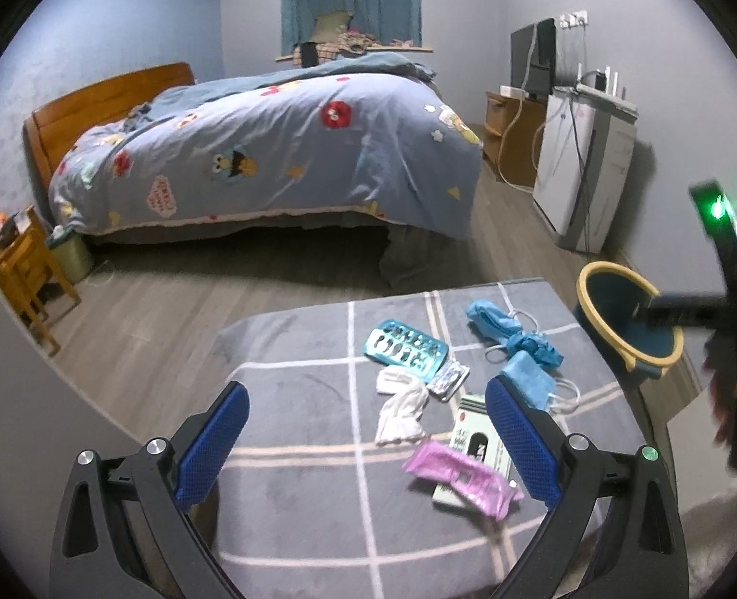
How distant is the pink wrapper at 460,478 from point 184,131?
105.5 cm.
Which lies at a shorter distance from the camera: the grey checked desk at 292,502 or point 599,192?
The grey checked desk at 292,502.
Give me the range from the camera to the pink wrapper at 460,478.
23.0 cm.
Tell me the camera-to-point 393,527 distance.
22.2 cm.
